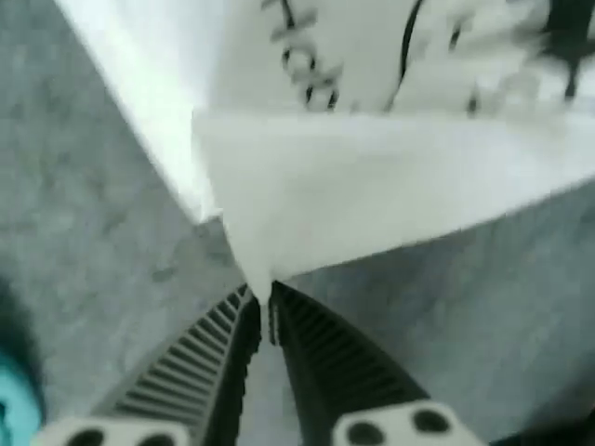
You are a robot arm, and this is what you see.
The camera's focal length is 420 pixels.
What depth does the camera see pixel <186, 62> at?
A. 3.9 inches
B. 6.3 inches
B
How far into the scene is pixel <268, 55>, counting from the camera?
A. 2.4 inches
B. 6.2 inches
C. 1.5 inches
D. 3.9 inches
B
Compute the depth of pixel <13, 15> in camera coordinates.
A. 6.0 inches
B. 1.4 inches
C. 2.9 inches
A
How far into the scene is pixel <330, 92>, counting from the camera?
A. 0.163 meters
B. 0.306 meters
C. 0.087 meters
A
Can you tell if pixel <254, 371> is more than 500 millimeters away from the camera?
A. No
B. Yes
A
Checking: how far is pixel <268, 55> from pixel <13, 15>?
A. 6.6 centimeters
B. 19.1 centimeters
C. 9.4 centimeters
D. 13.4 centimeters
C
